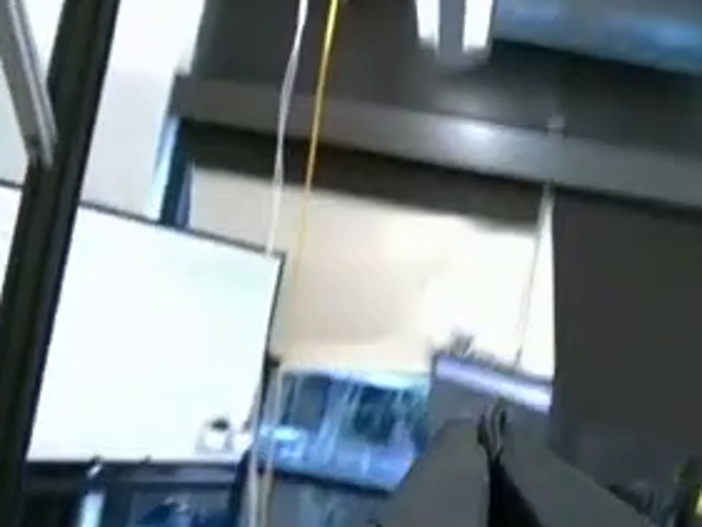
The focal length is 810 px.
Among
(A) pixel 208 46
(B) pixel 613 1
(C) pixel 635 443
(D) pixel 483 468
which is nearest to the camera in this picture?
(D) pixel 483 468

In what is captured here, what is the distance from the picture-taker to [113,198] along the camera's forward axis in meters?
3.41

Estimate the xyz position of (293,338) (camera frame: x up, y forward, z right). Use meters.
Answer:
(-0.329, 3.512, -0.241)

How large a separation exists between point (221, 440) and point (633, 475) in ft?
5.57

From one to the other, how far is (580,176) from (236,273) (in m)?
1.49

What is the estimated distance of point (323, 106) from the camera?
140.31 inches

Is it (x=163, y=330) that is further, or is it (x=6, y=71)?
(x=163, y=330)

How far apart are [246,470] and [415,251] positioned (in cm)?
116.2

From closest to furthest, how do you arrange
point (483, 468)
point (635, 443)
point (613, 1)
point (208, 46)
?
point (483, 468)
point (613, 1)
point (635, 443)
point (208, 46)

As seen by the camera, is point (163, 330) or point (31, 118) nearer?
point (31, 118)

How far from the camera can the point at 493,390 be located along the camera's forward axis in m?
1.24

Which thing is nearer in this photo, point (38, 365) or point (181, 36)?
point (38, 365)

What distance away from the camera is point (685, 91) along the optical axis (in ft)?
11.06

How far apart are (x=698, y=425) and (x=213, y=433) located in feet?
6.50

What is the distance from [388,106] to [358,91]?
0.483ft

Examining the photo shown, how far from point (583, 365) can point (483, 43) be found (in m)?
1.56

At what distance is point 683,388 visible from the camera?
3257 mm

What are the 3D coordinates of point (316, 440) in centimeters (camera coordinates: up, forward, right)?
(-76.6, 345.3, -14.5)

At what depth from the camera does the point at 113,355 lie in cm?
285.9

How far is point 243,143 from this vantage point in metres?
3.63

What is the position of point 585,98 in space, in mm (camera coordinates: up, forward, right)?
(699, 3421, 1005)

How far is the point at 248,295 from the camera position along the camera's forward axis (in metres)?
3.20

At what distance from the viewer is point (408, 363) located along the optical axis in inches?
135.66
